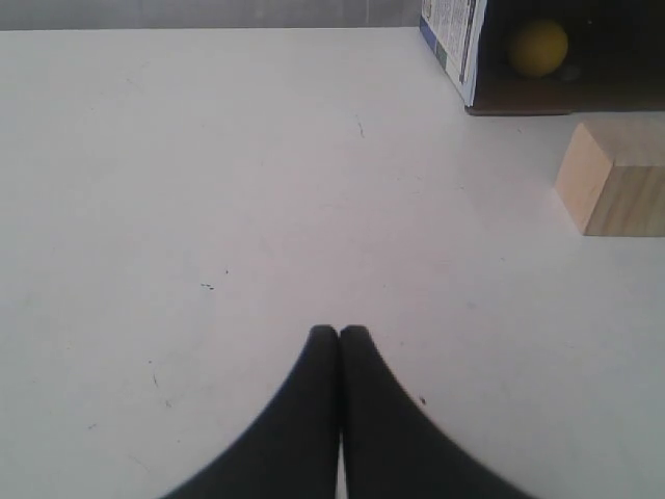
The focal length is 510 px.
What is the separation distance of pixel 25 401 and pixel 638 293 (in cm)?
38.5

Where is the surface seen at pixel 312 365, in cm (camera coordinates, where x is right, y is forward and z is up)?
(-0.3, 9.6, -2.6)

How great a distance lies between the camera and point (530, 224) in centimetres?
41.1

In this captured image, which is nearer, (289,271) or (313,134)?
(289,271)

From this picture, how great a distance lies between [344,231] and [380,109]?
207 millimetres

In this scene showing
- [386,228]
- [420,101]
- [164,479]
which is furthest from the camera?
[420,101]

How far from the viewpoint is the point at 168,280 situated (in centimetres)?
35.1

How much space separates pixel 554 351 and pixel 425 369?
0.082 m

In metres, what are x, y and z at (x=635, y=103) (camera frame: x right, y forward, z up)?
(0.336, 0.569, 0.135)

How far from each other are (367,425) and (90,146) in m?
0.481

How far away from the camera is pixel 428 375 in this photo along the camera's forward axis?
0.293m

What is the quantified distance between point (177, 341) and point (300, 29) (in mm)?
542

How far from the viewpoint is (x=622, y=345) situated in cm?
32.1

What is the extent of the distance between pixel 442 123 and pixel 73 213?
0.357 meters

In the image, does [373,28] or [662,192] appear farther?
[373,28]

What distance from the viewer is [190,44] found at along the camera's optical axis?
2.212 ft

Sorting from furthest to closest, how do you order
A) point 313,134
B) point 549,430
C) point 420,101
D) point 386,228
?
point 420,101 > point 313,134 > point 386,228 > point 549,430

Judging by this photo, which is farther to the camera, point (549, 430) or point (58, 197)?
point (58, 197)

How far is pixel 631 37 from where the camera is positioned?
26.77 inches

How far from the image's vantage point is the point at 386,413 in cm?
8.0

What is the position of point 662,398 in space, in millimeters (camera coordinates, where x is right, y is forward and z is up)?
(187, 292, -97)

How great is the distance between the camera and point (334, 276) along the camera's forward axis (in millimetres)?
359

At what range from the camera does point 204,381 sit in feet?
0.940
